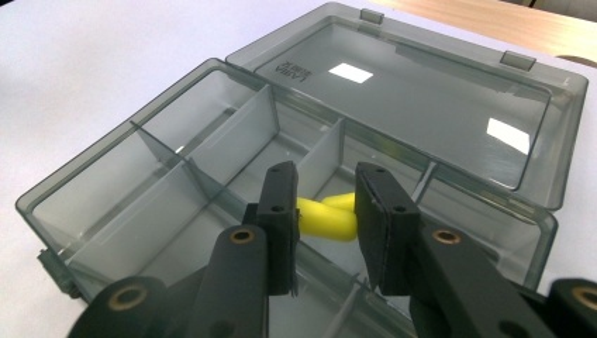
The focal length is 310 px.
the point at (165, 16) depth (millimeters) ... 311
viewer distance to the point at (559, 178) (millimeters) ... 171
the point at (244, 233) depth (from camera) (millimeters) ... 71
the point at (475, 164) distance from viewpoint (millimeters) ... 180
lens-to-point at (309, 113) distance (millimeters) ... 167
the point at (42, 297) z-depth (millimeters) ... 156
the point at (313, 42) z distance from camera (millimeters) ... 261
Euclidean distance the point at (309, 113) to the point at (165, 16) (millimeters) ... 238
